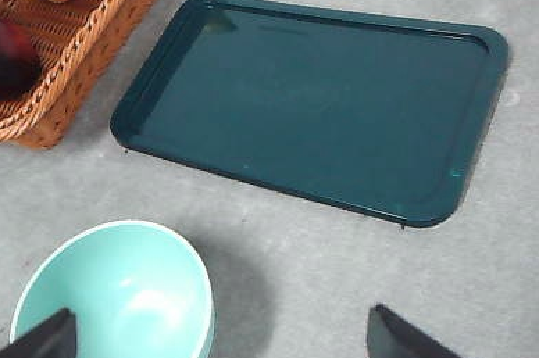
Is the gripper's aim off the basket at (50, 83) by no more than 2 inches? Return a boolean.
false
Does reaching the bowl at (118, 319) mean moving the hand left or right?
left
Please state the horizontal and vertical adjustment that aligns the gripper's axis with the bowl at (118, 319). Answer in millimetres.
66 millimetres left, 162 millimetres down
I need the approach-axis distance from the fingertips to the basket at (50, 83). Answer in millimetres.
344 millimetres
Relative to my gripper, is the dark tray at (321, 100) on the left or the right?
right
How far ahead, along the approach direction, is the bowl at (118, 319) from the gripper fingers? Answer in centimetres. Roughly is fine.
24 centimetres
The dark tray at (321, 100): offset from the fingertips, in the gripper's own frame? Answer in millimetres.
73 millimetres right, 40 millimetres down, 337 millimetres forward
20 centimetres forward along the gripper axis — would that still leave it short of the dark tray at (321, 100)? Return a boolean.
true
